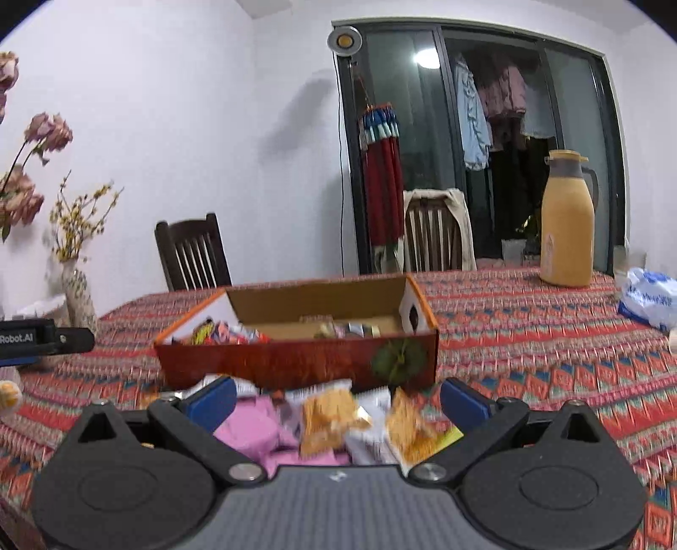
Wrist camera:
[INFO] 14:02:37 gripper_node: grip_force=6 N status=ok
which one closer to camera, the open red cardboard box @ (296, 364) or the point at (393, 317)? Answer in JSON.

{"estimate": "open red cardboard box @ (296, 364)"}

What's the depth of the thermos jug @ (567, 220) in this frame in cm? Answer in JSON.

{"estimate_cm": 53.4}

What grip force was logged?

The logged grip force was 6 N.

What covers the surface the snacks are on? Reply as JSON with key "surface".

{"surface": "patterned red tablecloth"}

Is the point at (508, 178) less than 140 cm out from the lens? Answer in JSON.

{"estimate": false}

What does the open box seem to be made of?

The open box seems to be made of cardboard.

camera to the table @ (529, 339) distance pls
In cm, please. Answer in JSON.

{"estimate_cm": 38.7}

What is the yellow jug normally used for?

It is normally used for keeping drinks hot and pouring them.

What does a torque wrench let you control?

A torque wrench lets you control how tightly a bolt or nut is turned.

